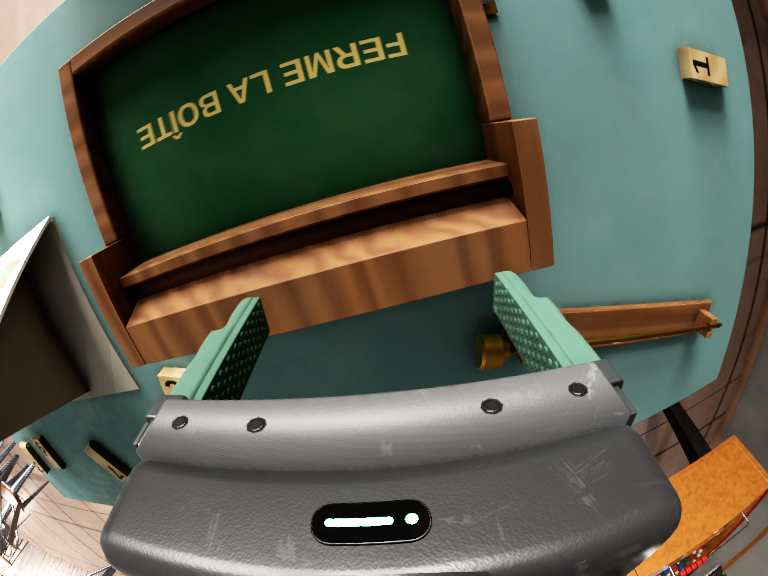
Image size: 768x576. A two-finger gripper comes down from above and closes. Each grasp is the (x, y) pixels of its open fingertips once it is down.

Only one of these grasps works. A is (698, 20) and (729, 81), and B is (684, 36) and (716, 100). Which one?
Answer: B

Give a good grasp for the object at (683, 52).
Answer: [[697, 43], [704, 93]]

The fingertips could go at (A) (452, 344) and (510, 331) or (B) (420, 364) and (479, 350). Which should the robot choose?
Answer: A

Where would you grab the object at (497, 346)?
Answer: [[457, 339], [505, 336]]

